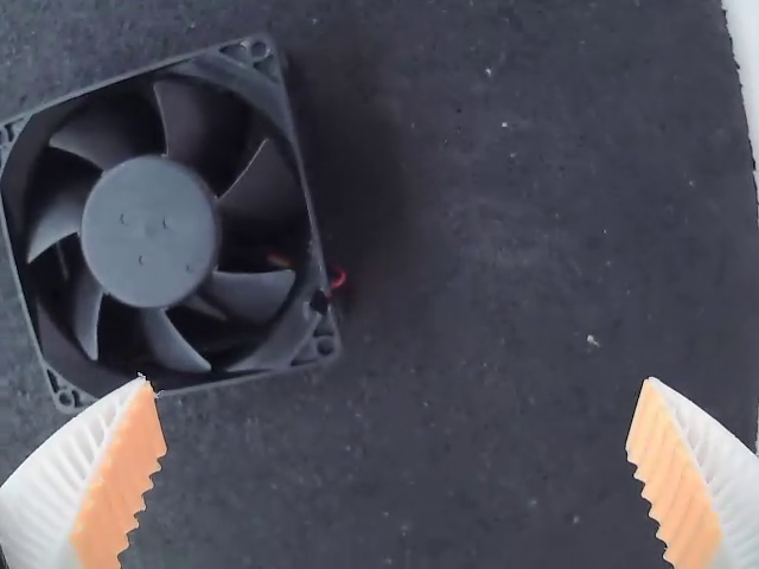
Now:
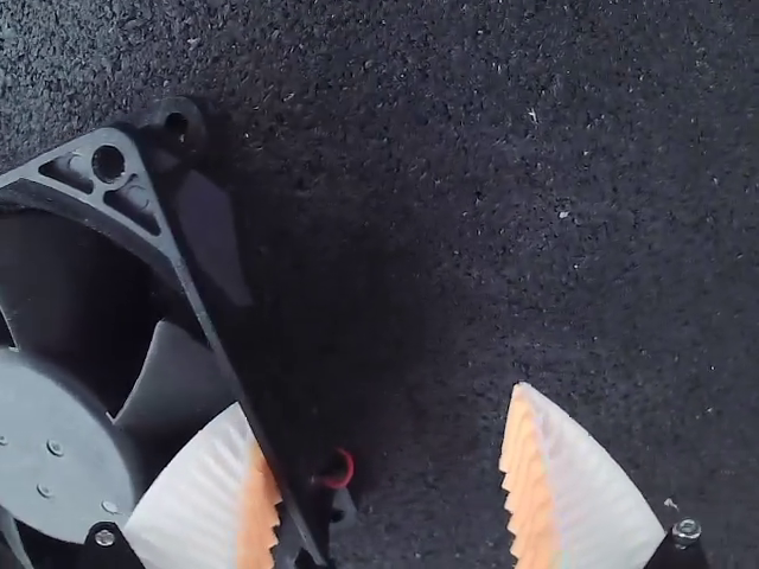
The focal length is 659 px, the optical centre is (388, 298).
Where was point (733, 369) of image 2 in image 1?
[620, 233]
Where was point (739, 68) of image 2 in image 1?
[604, 47]
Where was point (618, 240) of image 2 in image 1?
[535, 140]
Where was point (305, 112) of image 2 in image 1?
[367, 59]
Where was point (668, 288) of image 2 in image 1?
[568, 172]
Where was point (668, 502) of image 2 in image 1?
[590, 338]
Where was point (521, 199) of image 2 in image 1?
[479, 113]
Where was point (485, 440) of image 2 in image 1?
[460, 269]
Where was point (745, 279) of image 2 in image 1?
[619, 171]
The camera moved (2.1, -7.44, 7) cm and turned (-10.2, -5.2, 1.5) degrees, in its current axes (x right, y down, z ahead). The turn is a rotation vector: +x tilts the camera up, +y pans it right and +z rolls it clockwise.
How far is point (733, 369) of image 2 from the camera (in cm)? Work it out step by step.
Match in image 1: (620, 233)
Lens distortion: too large to triangulate
Depth ≈ 12.1 cm
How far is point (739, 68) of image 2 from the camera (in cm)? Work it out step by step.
Match in image 1: (604, 47)
Lens distortion: too large to triangulate
Depth ≈ 9.4 cm
